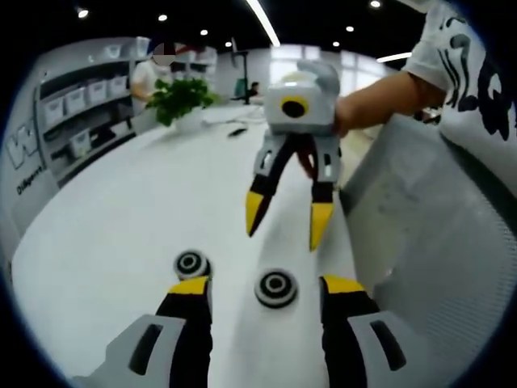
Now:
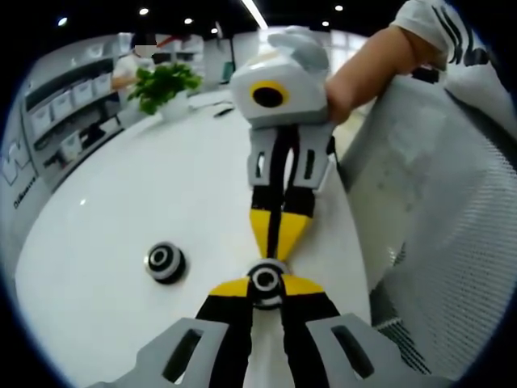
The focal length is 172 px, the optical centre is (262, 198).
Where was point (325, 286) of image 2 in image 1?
hidden
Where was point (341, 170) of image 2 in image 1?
[342, 197]
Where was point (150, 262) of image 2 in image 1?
[180, 265]
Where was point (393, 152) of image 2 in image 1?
[387, 184]
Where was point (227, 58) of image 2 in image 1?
[240, 74]
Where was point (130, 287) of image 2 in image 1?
[154, 287]
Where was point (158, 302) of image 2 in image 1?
hidden
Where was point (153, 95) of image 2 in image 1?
[170, 108]
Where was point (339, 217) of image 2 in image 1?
[338, 238]
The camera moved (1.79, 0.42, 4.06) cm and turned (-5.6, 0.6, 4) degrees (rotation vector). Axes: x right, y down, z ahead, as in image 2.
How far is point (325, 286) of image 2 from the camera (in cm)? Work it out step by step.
In image 1: hidden, so can't triangulate
Estimated depth ≈ 12.8 cm
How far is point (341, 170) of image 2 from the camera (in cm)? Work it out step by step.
In image 1: (342, 197)
Lens distortion: too large to triangulate
Estimated depth ≈ 26.7 cm
